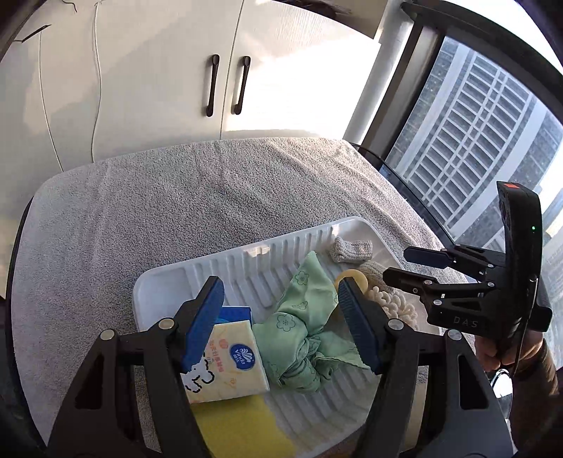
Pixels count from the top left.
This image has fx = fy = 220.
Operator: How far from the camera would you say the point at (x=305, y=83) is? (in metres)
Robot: 0.422 m
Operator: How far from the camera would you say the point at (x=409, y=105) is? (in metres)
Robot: 0.501 m
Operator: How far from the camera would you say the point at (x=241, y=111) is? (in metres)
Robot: 0.415 m
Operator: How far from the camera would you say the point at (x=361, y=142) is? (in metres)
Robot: 0.629 m
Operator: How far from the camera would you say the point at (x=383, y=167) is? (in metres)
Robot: 0.479 m
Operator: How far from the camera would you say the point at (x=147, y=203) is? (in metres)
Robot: 0.238 m
